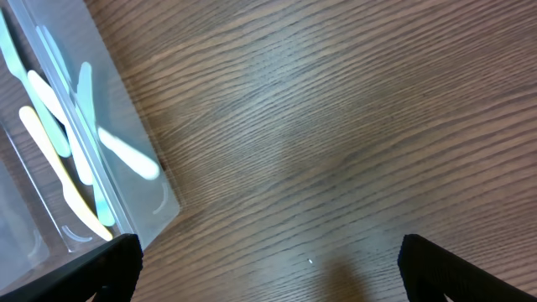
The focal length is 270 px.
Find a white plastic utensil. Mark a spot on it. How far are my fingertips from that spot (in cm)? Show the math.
Where the fingertips would meet: pixel (265, 249), depth ≈ 9.5 cm
White plastic utensil: pixel (27, 113), depth ≈ 29.8 cm
Ahead = object depth - fingertip depth = 29.8 - 9.5 = 20.3 cm
Right of the fingertips ≈ -26.4 cm
Down from the fingertips ≈ -7.5 cm
Total distance = sqrt(ahead^2 + right^2 + down^2) = sqrt(20.3^2 + (-26.4)^2 + (-7.5)^2) = 34.1 cm
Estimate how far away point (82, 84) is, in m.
0.271
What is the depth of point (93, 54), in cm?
28.7
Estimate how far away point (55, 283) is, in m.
0.061
